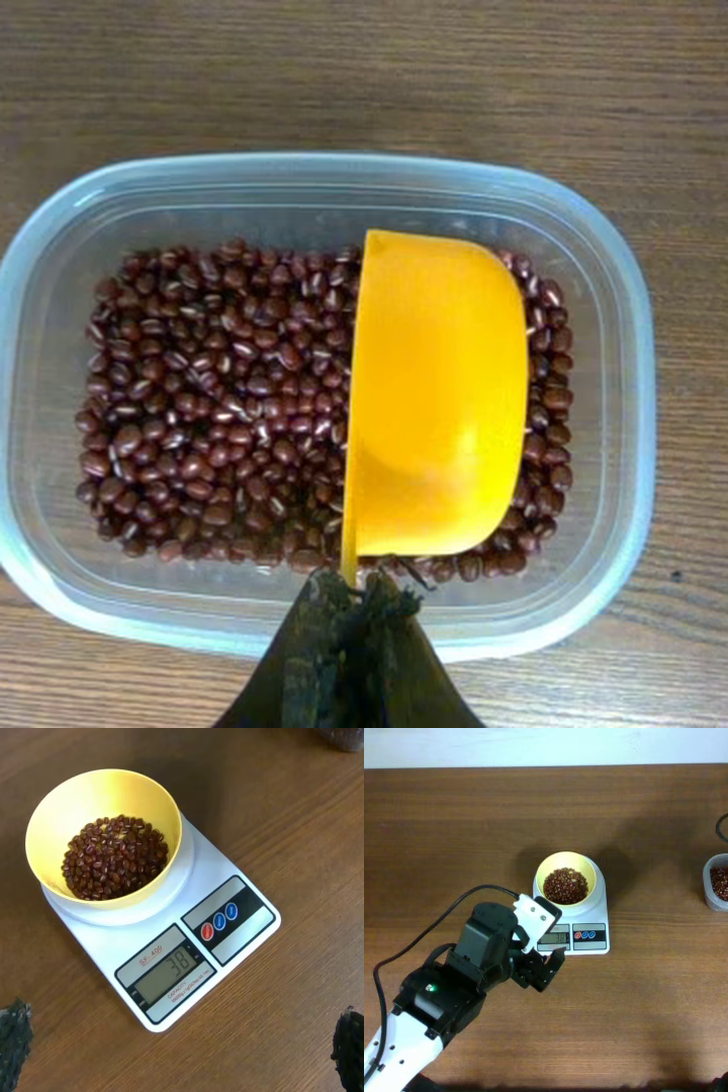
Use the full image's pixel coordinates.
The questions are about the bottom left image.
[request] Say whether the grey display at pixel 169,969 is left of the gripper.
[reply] Yes
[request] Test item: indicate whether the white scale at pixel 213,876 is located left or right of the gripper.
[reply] right
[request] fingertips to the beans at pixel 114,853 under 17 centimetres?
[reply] No
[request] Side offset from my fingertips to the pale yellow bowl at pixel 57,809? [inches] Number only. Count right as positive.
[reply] -4
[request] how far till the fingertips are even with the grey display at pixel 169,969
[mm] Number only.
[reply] 156
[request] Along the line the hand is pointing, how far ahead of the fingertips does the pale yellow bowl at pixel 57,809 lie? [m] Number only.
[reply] 0.21
